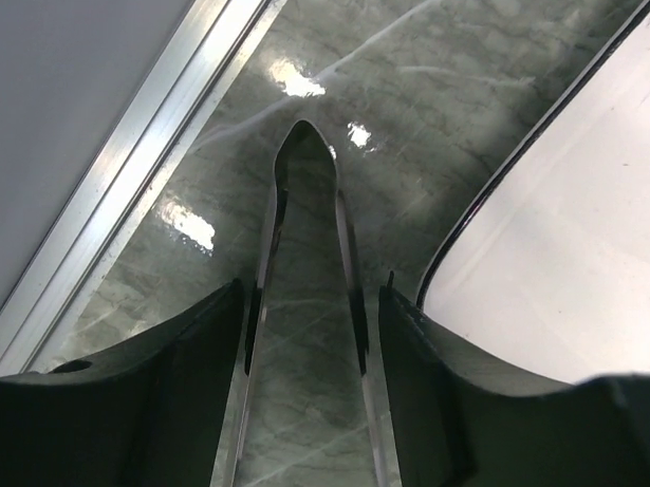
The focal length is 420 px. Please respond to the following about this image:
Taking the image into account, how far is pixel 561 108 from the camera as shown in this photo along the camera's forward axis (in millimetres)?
112

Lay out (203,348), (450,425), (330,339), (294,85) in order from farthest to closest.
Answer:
(330,339)
(294,85)
(203,348)
(450,425)

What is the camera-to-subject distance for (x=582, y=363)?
0.145 metres

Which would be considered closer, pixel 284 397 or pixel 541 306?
pixel 541 306

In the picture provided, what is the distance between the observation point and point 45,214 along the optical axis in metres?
0.142

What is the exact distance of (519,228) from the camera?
0.125 meters

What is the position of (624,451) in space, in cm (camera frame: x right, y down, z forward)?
(2.4, 1.7, 3.3)

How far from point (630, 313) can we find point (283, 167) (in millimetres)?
132

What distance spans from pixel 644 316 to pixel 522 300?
4.9 cm

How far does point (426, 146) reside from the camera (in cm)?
14.2

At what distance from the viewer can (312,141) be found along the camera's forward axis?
0.140 m

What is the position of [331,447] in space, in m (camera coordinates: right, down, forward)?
(0.003, 0.086, 0.174)

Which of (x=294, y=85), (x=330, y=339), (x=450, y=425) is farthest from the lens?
(x=330, y=339)

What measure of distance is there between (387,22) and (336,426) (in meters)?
0.153

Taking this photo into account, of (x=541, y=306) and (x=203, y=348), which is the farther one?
(x=541, y=306)

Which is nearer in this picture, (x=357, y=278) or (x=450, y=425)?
(x=450, y=425)

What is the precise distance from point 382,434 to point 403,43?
15.1cm

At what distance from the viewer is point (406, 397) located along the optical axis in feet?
0.325

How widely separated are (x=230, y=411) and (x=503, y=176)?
0.134 metres

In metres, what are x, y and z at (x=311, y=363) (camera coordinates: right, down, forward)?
(-0.005, 0.047, 0.163)

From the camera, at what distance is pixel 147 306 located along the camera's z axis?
0.154 meters

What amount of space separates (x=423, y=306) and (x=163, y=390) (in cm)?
7.6

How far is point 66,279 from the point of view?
0.151m
